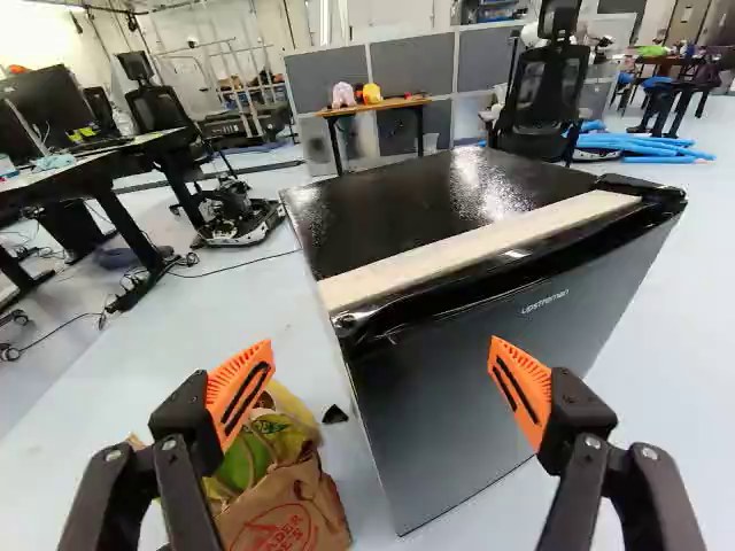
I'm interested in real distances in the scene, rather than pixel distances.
straight-line distance point <611, 71> to point <263, 272> - 3.71m
distance from camera to point <100, 150> - 1.29m
larger camera distance point <293, 327> or point <263, 272> - point <263, 272>
